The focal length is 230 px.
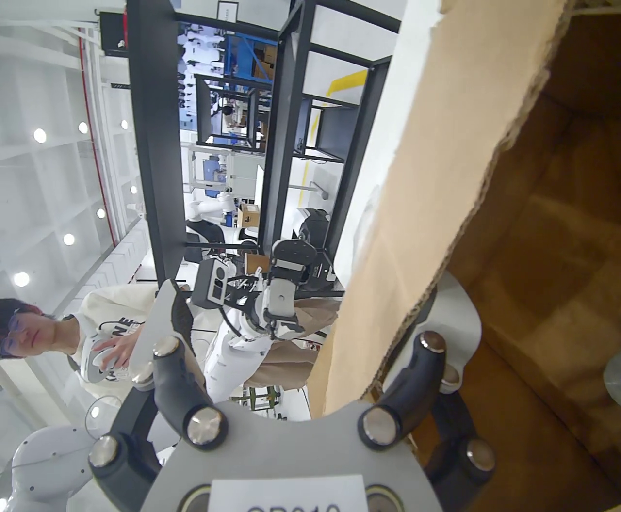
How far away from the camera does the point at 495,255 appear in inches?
8.33

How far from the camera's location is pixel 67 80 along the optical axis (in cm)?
354.0

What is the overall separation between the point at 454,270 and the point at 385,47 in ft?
5.247

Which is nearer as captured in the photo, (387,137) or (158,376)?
(158,376)

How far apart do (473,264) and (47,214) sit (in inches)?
214.25

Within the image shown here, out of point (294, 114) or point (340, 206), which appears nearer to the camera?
point (294, 114)

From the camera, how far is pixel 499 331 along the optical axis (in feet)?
0.694

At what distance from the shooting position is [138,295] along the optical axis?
2.819ft

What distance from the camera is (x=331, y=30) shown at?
6.037 feet

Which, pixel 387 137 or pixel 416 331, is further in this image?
pixel 387 137

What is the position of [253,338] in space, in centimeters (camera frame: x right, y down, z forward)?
(-8.2, 13.6, 39.9)

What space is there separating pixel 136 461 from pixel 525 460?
23.3 cm

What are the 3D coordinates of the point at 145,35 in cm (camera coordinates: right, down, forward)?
(-32.5, -46.9, 44.0)

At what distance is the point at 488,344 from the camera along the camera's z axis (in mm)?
218

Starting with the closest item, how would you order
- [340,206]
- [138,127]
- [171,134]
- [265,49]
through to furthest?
[138,127] → [171,134] → [340,206] → [265,49]

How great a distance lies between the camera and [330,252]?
100.1cm

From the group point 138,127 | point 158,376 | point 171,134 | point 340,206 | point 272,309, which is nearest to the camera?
point 158,376

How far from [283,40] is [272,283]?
2.577 feet

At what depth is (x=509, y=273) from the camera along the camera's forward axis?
0.205m

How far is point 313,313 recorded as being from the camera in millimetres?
877

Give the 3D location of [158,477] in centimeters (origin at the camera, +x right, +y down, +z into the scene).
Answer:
(-3.1, 4.8, 5.0)

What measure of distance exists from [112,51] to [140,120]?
440.6 cm

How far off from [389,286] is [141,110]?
0.633 metres
